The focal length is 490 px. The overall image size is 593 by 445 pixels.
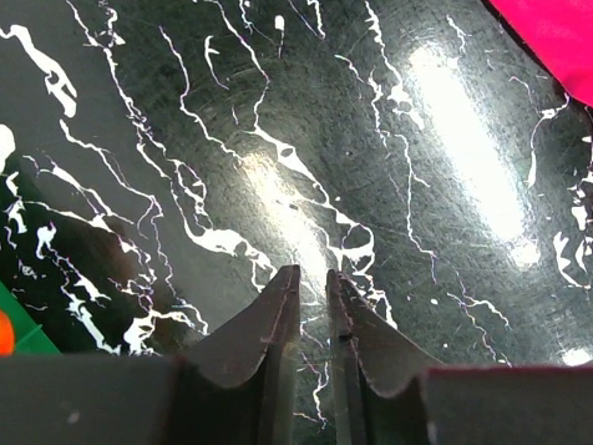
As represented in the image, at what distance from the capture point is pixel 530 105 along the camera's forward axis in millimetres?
246

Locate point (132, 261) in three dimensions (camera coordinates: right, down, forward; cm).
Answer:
(-9.6, 2.3, 28.9)

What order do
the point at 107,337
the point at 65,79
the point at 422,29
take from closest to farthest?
the point at 422,29 < the point at 65,79 < the point at 107,337

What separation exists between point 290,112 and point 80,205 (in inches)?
5.18

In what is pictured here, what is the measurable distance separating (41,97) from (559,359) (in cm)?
33.3

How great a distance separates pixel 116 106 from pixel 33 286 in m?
0.123

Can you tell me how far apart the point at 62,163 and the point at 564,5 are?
271mm

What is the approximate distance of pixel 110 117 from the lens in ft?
0.873

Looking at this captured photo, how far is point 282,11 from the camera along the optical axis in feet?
0.799

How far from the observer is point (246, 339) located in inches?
3.49

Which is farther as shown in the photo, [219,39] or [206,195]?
[206,195]

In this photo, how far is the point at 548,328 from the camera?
0.920ft

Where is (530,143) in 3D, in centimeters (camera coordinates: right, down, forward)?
(12.4, -4.2, 25.1)

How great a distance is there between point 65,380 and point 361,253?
24.8 centimetres

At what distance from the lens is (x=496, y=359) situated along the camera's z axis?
0.289m

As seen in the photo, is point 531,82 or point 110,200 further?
point 110,200

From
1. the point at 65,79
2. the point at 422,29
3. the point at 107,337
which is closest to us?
the point at 422,29

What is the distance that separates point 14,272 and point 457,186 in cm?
26.4

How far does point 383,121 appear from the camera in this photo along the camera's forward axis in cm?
25.5

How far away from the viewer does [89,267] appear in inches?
11.51

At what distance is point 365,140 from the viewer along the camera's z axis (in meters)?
0.258

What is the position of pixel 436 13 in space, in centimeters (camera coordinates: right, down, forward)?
(7.0, -10.5, 23.7)

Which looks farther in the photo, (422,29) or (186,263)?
(186,263)
